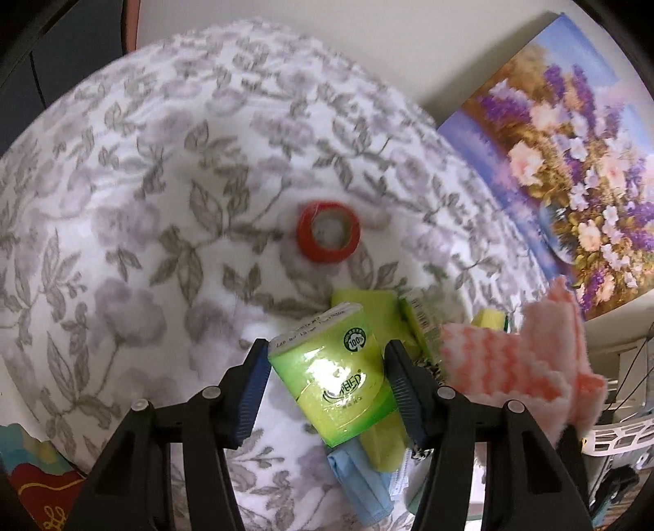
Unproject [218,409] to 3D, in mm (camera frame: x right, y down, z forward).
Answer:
(-36, 44, 71)

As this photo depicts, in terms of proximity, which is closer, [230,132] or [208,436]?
[208,436]

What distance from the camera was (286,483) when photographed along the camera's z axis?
156 millimetres

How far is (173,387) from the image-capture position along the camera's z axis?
0.488ft

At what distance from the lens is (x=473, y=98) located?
282 millimetres

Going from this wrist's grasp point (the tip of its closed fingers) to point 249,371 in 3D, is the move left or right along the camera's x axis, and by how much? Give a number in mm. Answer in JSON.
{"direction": "left", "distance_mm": 30}

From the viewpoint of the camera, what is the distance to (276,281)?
0.198 metres

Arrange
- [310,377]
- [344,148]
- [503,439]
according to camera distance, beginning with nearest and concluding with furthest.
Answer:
1. [503,439]
2. [310,377]
3. [344,148]

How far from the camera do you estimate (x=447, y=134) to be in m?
0.358

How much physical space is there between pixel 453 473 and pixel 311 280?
0.179 metres

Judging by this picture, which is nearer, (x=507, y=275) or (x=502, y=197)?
(x=507, y=275)

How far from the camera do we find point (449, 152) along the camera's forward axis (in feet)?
1.161

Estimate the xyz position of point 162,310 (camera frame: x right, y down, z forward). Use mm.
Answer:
(-123, 22, 160)

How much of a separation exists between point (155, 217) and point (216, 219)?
5.6 cm

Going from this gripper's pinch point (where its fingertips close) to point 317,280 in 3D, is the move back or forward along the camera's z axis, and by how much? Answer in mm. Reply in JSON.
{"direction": "forward", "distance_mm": 80}

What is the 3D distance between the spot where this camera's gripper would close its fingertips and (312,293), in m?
0.080

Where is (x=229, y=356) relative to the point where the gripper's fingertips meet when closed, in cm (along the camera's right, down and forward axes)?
(-7.1, 2.2, 4.1)

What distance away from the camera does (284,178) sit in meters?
0.222

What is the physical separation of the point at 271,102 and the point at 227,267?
21.8cm

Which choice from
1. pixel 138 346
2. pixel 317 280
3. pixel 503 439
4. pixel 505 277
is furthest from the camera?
pixel 505 277

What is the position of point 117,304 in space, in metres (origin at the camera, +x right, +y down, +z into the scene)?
(-0.163, 0.019, 0.146)

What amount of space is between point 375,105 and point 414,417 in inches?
16.02

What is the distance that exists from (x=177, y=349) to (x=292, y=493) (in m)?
0.153

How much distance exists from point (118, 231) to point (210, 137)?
0.432 ft

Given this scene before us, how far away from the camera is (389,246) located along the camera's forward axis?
24.8 cm

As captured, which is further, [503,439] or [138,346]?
[138,346]

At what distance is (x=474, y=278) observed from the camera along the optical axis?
290 millimetres
